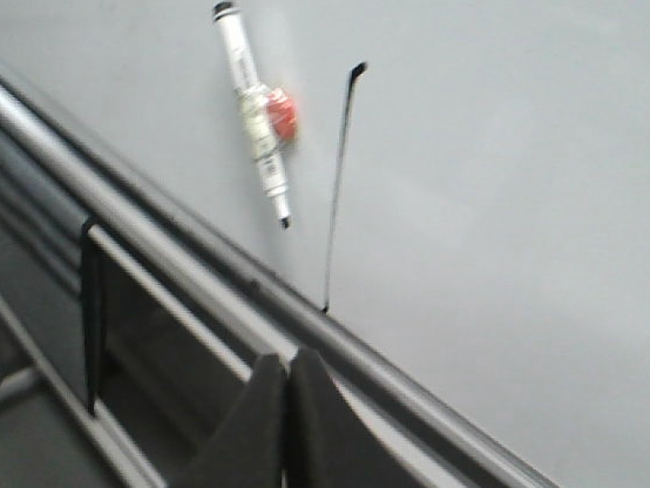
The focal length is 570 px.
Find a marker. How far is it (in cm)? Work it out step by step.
Location: (254, 94)
Edge pixels: (226, 1), (289, 224)
Size in pixels = sqrt((289 - 226)^2 + (224 - 1)^2) = 232 px
Real size: about 13.5 cm
Depth = focal length * real size / size in pixels = 570 * 13.5 / 232 = 33.2 cm
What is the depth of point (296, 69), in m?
0.334
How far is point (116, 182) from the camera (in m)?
0.548
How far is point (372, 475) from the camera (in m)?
0.072
